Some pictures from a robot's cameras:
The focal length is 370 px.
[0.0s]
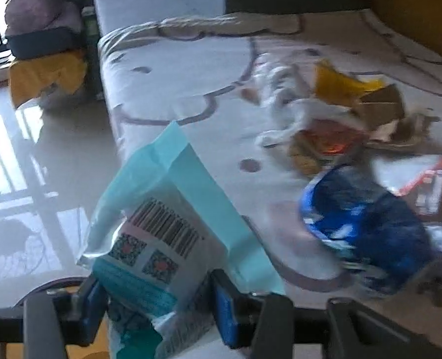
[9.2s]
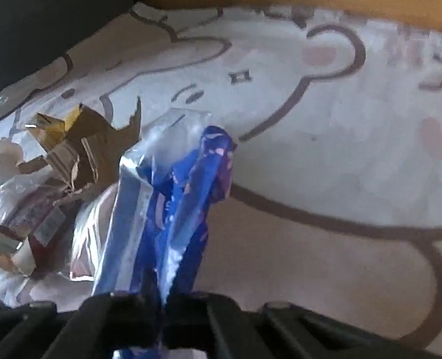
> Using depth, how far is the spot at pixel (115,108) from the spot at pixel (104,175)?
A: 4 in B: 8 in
B
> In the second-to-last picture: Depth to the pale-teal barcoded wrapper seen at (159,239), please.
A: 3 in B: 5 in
B
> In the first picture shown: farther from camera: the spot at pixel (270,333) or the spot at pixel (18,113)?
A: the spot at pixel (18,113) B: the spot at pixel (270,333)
A
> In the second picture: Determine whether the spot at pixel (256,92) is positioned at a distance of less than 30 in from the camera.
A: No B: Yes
B
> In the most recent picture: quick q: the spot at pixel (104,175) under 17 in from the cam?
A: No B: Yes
B
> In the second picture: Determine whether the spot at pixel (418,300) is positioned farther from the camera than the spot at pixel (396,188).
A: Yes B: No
B
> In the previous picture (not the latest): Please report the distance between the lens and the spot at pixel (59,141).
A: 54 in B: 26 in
A
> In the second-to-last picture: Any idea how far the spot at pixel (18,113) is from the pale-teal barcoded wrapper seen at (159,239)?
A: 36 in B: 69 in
B
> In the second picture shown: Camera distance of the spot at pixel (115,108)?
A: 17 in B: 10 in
A
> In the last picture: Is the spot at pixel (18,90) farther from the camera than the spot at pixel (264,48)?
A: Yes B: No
A
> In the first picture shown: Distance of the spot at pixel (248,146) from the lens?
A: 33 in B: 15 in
B
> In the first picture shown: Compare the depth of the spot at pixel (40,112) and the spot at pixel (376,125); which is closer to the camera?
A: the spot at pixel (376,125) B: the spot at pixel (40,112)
A
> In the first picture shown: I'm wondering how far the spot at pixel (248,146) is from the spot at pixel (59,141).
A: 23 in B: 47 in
B
